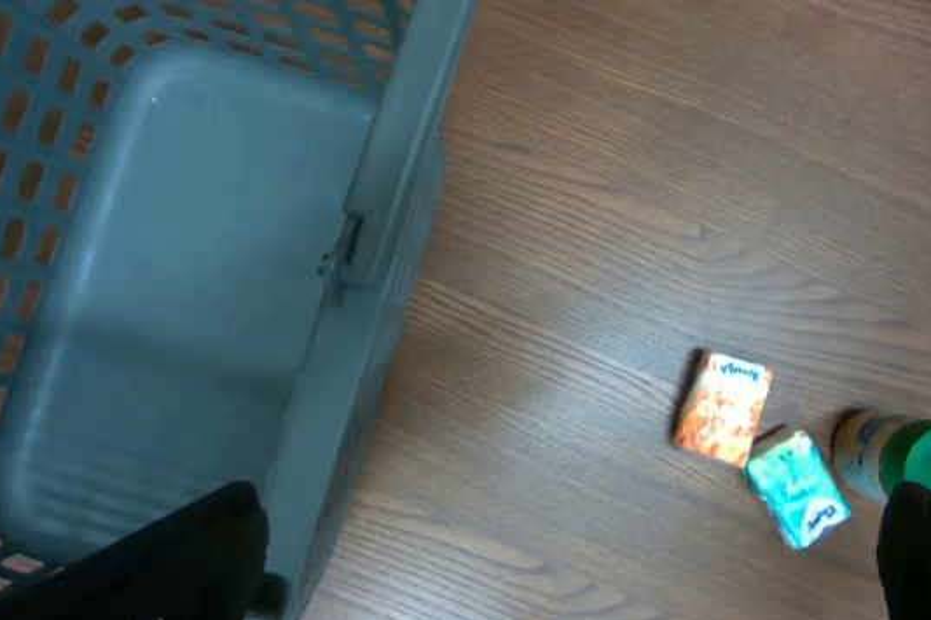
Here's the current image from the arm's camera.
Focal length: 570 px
Considering only the image's vertical axis, the way the teal packet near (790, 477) lies from the basket near (215, 138) is down.
If the basket near (215, 138) were picked up and set down at the teal packet, it would have traveled across the image to the right.
